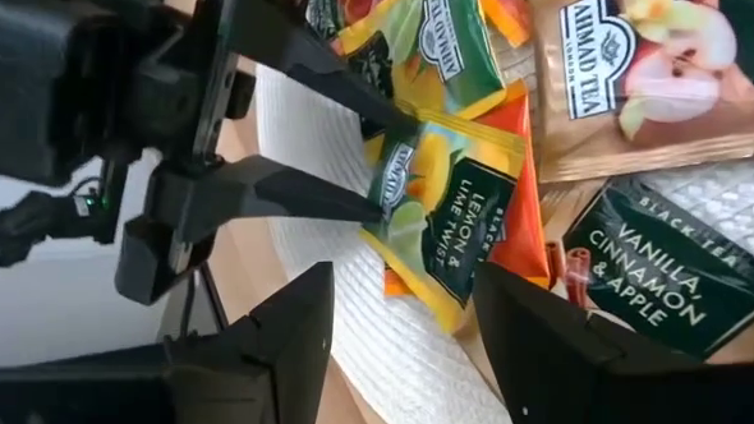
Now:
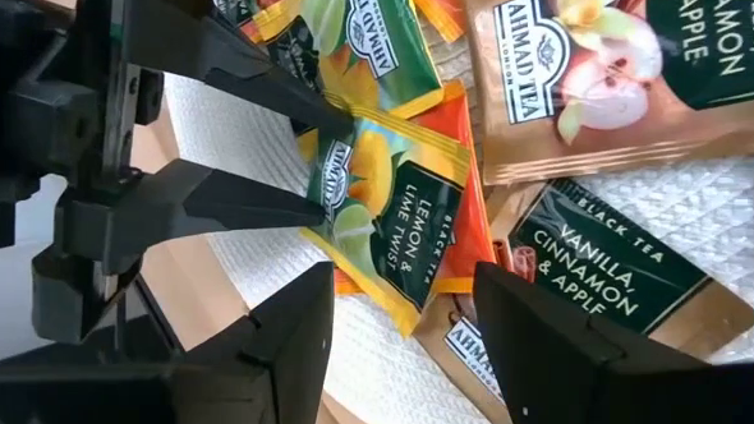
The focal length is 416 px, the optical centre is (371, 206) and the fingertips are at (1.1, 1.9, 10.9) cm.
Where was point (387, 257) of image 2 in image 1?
[437, 252]
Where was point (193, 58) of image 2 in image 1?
[281, 52]
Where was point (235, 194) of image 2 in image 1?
[302, 186]
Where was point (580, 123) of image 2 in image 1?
[644, 116]
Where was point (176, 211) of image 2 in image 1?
[248, 191]
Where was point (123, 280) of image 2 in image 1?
[195, 255]
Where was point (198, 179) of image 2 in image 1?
[271, 170]
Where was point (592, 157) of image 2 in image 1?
[656, 152]
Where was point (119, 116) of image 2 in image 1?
[213, 105]
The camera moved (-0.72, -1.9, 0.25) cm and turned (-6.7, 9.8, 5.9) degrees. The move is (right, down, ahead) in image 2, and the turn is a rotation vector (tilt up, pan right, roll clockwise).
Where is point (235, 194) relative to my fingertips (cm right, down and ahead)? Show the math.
Same point in image 1: (302, 186)
Lens distortion: small
Corrected for the turn = (302, 186) rotated by (6.7, -9.8, -5.9) degrees = (220, 146)
Disparity in y = 146 − 194 = -48 px
Pixels from centre = 146 − 206 = -60 px
Depth = (focal length × move down − pixels from centre × move ahead) / disparity = (416 × (-1.9) − (-60) × 0.25) / (-48) = (-790.4 − (-15)) / (-48) = -775.4 / (-48) = 16.2 cm
Right of the camera = (x − centre x) × depth / focal length = (235 − 371) × 16.2 / 416 = -5.3 cm
Down from the camera = (y − centre y) × depth / focal length = (194 − 206) × 16.2 / 416 = -0.5 cm
From the fingertips = (right, down, depth) − fingertips = (-5.3, -0.5, 16.2) − (1.1, 1.9, 10.9) = (-6.4, -2.4, 5.3) cm
Between the fingers? no
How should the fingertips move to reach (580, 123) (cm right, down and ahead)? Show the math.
Same point in image 1: (644, 116)
Lens distortion: small
Corrected for the turn = (644, 116) rotated by (6.7, -9.8, -5.9) degrees = (547, 51)
Disparity in y = 51 − 123 = -72 px
Pixels from centre = 51 − 206 = -155 px
Depth = (focal length × move down − pixels from centre × move ahead) / disparity = (416 × (-1.9) − (-155) × 0.25) / (-72) = (-790.4 − (-38.75)) / (-72) = -751.65 / (-72) = 10.4 cm
Right of the camera = (x − centre x) × depth / focal length = (580 − 371) × 10.4 / 416 = 5.2 cm
Down from the camera = (y − centre y) × depth / focal length = (123 − 206) × 10.4 / 416 = -2.1 cm
From the fingertips = (right, down, depth) − fingertips = (5.2, -2.1, 10.4) − (1.1, 1.9, 10.9) = (4.1, -4.0, -0.5) cm
Between the fingers? no
